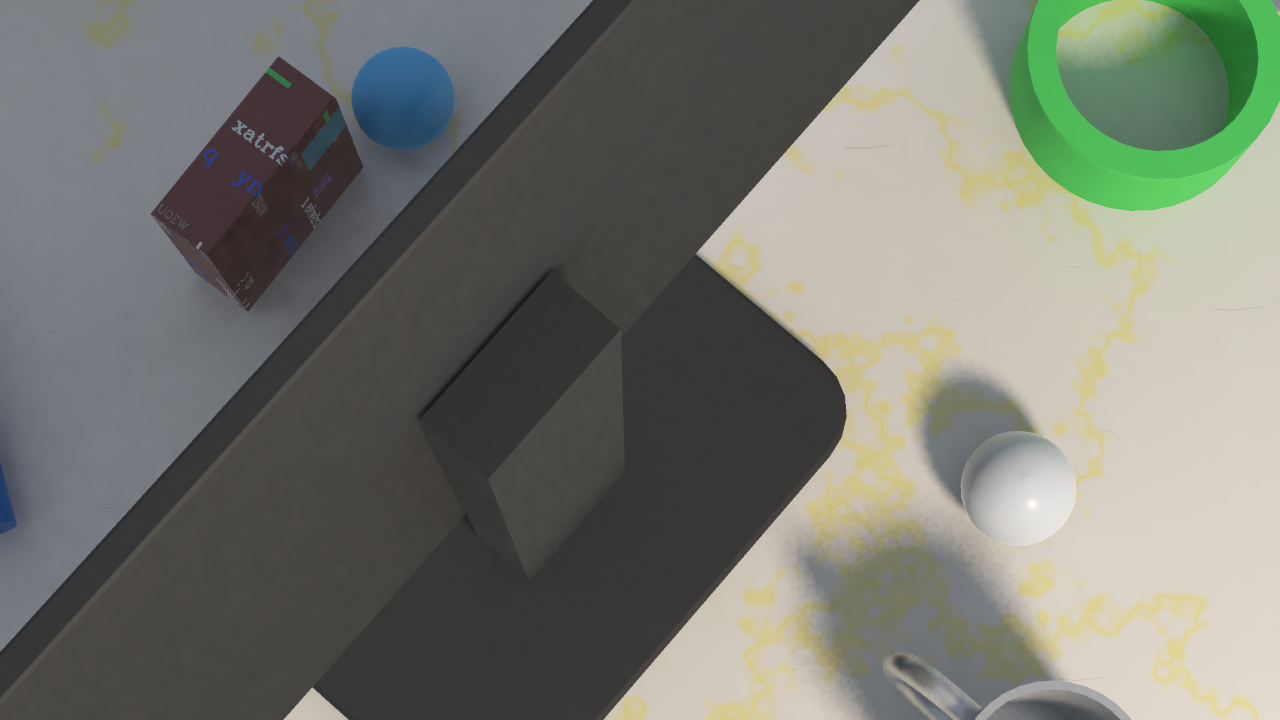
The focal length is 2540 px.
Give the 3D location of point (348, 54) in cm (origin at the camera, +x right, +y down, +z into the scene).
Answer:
(-11.5, -12.1, 100.5)

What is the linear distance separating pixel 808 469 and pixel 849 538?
0.031 meters

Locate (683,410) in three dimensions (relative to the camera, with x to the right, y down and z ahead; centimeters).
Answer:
(1.7, 1.9, 96.8)

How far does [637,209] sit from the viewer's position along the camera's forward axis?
0.753m

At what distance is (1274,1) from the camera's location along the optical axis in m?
1.733

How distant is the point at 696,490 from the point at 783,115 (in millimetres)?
170

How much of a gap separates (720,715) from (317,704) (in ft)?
0.498

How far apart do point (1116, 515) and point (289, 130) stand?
344 millimetres

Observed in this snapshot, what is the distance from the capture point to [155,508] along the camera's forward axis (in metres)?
0.546

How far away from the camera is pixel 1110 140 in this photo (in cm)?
94.9

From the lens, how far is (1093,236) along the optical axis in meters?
0.991

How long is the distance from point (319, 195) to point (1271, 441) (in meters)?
0.376

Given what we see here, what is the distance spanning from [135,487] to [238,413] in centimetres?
43.7

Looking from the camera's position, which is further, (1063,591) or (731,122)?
(1063,591)

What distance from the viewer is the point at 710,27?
65.4 centimetres

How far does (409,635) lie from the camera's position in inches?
37.46

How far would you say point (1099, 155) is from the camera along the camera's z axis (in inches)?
37.31

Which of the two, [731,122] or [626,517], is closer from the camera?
[731,122]

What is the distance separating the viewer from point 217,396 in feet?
3.211

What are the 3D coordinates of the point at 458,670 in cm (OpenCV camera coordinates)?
(-6.8, 11.6, 94.9)
